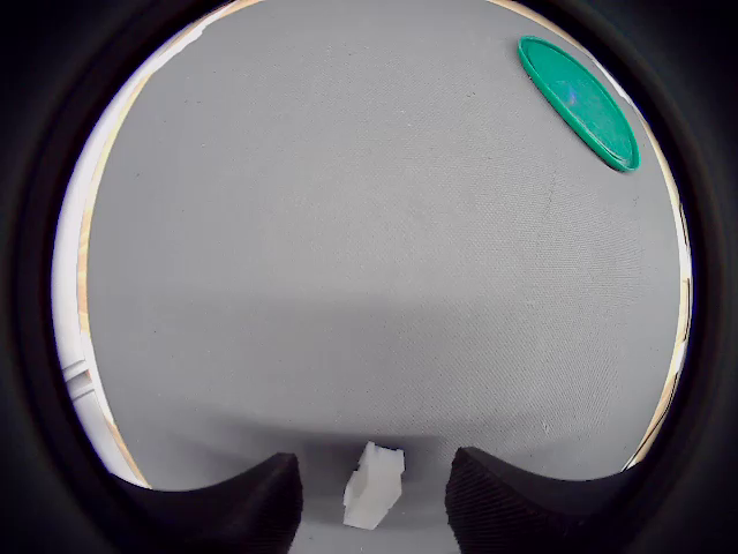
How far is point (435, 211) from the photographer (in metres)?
0.087

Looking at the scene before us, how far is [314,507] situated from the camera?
0.306 feet

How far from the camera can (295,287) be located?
0.089 metres

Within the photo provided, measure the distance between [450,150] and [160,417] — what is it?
0.496 feet

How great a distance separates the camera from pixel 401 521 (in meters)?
0.092

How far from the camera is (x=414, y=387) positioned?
8.9 cm

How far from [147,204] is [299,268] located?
7.5 cm

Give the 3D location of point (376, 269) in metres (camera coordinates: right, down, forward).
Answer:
(0.001, -0.004, 0.088)

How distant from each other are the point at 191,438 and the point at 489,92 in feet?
0.568

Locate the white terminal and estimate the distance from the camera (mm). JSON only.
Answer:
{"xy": [374, 500], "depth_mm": 69}

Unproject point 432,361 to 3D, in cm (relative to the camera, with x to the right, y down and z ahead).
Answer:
(1.7, 2.1, 8.9)

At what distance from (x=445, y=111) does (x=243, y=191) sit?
0.221ft

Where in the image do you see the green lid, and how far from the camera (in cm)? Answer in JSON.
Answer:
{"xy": [577, 102], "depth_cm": 7.6}

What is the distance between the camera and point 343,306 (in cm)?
8.9

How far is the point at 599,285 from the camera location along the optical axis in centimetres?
8.5

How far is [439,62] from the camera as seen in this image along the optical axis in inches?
3.30
